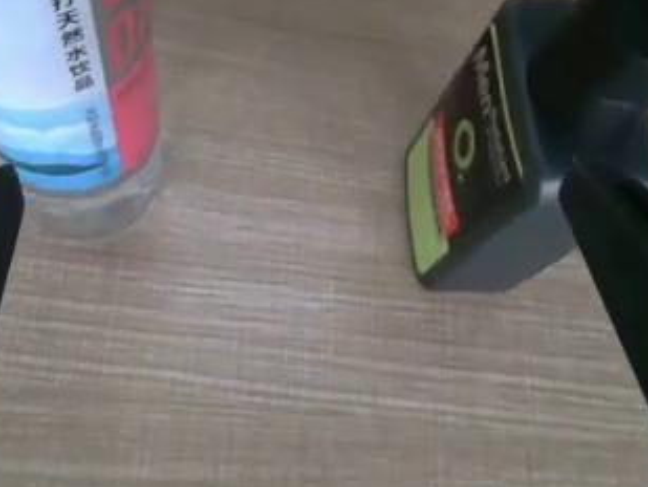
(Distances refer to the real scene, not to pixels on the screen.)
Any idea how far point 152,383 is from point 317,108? I get 12.8 cm.
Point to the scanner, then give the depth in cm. I'd need a view that shows the scanner, and this one doesn't.
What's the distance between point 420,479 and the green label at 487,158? Roughly 11.4 cm in a straight line.
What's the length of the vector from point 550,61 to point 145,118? Roughly 11.2 cm.
